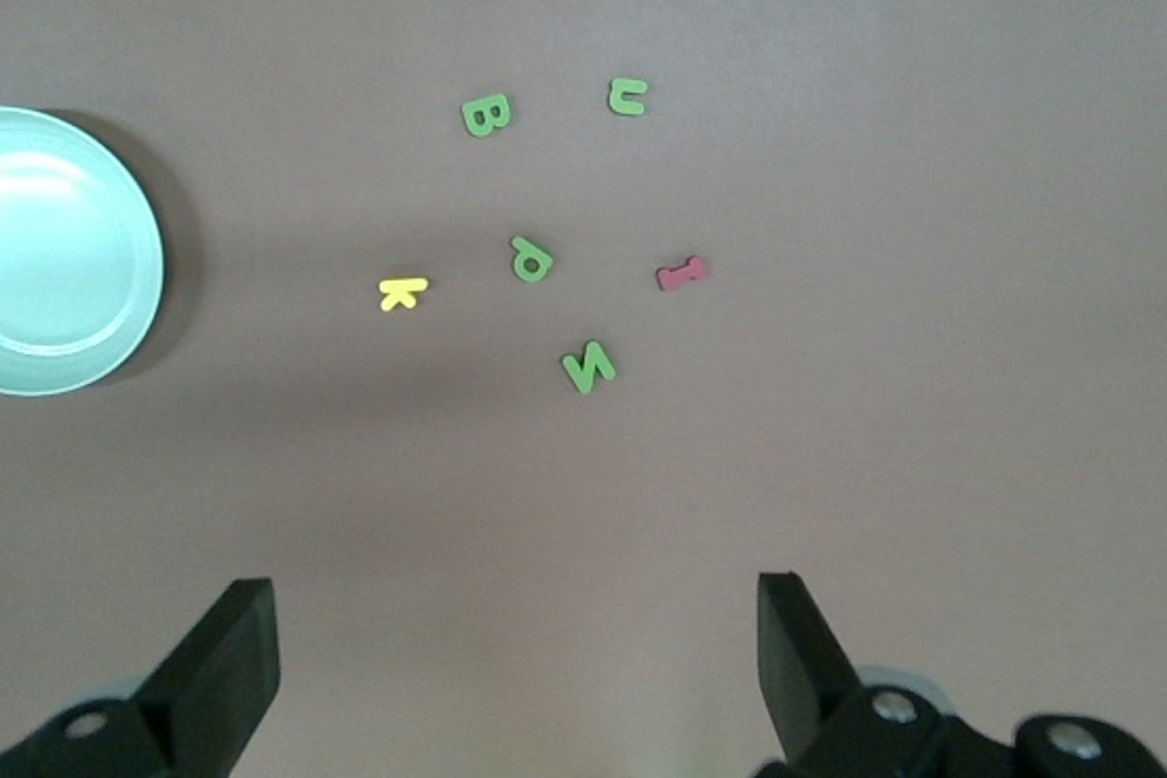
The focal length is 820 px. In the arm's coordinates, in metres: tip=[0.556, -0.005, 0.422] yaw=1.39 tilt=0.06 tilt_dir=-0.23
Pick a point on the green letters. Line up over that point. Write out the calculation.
Green letters: at (530, 260)
Going straight down, the gripper lands at: (552, 268)
Error right in the picture ≈ -0.015 m
Error up in the picture ≈ 0.006 m
Picture right, in the arm's axes = (cos(yaw), sin(yaw)) = (cos(1.39), sin(1.39)) = (0.180, 0.984)
Picture up, in the arm's axes = (-sin(yaw), cos(yaw)) = (-0.984, 0.180)
Move = error right × picture right + error up × picture up = -0.015 × (0.180, 0.984) + 0.006 × (-0.984, 0.180) = (-0.009, -0.014) m
Target = tip + move = (0.556, -0.005) + (-0.009, -0.014) = (0.547, -0.019) m
Length of the move = √((-0.009)² + (-0.014)²) = 0.017 m
Lined up before the move (within 0.02 m)? 0.017 < 0.02, so yes
